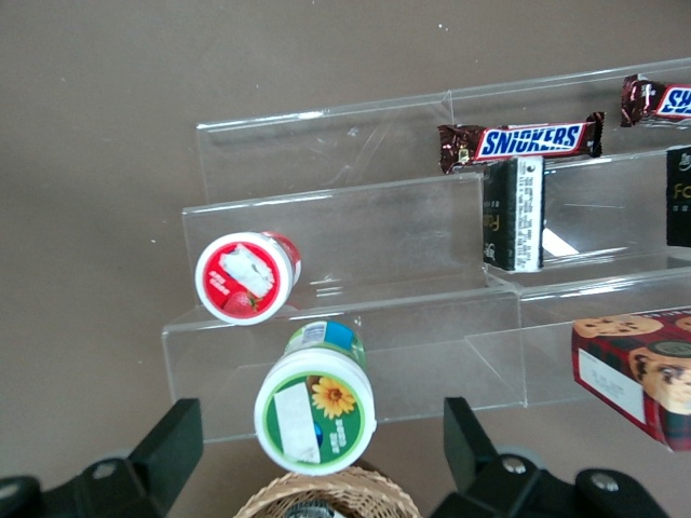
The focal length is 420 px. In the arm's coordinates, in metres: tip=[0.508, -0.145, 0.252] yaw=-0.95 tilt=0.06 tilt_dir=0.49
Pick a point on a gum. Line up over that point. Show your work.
Gum: pixel (314, 417)
Spot straight below the gripper: (328, 375)
Gap right in the image ≈ -0.007 m
Gap up in the image ≈ -0.018 m
Image right, in the arm's axes = (cos(yaw), sin(yaw)) = (cos(-0.95), sin(-0.95)) = (0.582, -0.813)
Image up, in the arm's axes = (-sin(yaw), cos(yaw)) = (0.813, 0.582)
Move = gap right * image right + gap up * image up = -0.007 * (0.582, -0.813) + (-0.018) * (0.813, 0.582) = (-0.019, -0.005) m
Target = tip + move = (0.508, -0.145) + (-0.019, -0.005) = (0.489, -0.150) m
Distance to move = sqrt((-0.019)^2 + (-0.005)^2) = 0.01965 m
Lined up to begin with (within 0.02 m)? 0.01965 < 0.02, so yes
